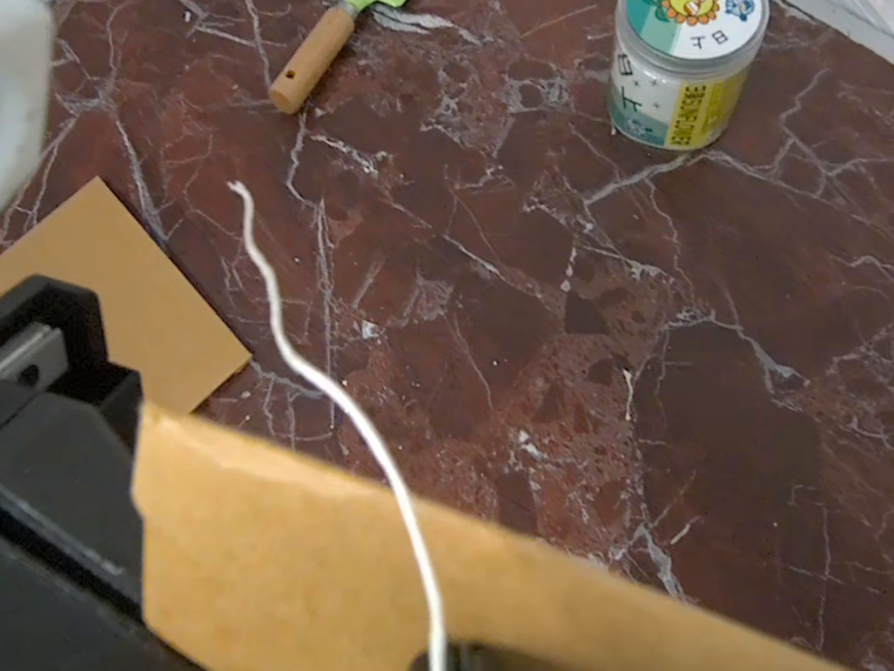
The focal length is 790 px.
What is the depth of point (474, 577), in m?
0.085
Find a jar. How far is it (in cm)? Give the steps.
Pixel: (690, 1)
Edges: (616, 31), (748, 69)
Apparent span = sqrt((748 - 616)^2 + (69 - 31)^2) = 137 px
Real span ≈ 7.6 cm
Depth = focal length * real span / apparent span = 790 * 7.6 / 137 = 43.8 cm
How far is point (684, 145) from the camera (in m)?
0.505
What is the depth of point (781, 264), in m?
0.473
